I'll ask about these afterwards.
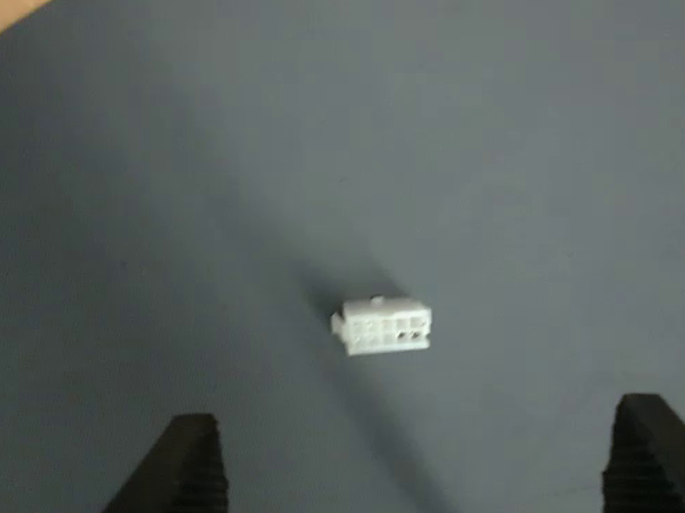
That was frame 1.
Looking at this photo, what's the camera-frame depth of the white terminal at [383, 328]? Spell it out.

Twenty-five centimetres.

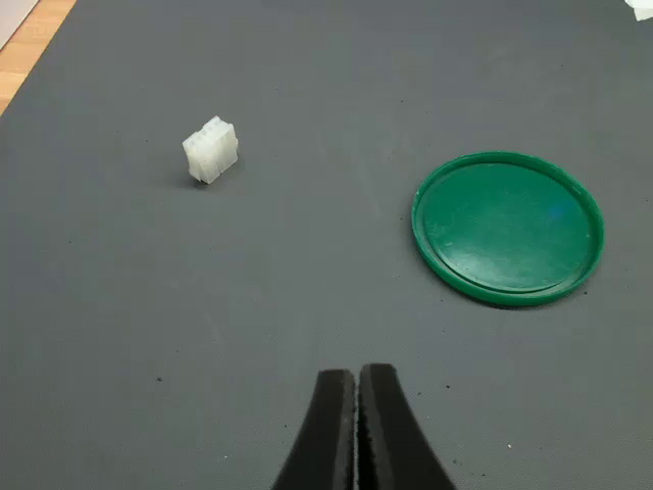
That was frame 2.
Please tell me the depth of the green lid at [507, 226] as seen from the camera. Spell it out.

Twenty-nine centimetres.

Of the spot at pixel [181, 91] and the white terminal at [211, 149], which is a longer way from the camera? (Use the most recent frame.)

The spot at pixel [181, 91].

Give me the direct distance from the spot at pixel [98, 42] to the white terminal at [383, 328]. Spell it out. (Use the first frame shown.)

Twelve centimetres.

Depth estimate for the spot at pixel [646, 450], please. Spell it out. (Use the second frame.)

Twenty-three centimetres.

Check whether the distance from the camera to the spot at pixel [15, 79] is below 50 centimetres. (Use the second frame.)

Yes.

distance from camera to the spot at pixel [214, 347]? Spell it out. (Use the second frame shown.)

Twenty-seven centimetres.

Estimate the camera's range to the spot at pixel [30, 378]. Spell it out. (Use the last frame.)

Twenty-six centimetres.

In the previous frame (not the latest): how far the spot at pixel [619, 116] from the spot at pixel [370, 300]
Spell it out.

Ten centimetres.

